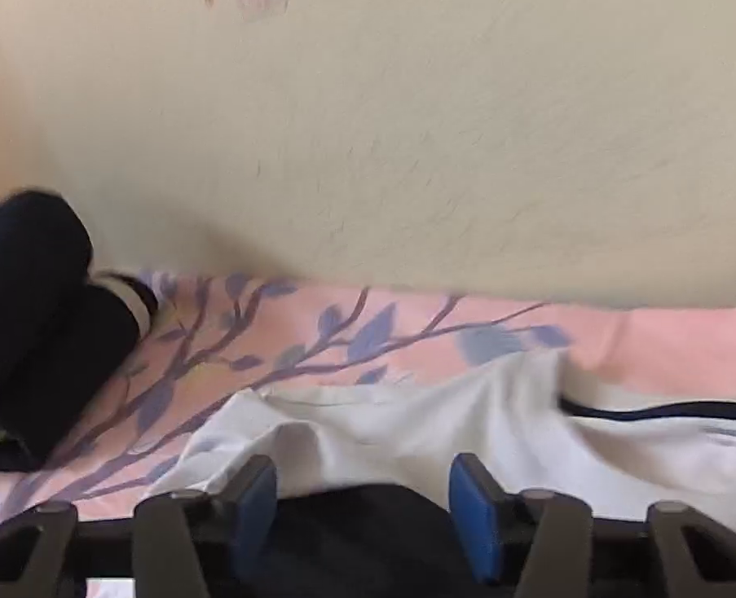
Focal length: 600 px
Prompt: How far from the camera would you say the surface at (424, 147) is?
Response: About 32.1cm.

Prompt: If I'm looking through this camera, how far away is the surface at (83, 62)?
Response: 40.6cm from the camera.

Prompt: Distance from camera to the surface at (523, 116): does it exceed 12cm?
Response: yes

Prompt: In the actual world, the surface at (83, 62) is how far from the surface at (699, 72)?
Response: It comes to 41.5cm.

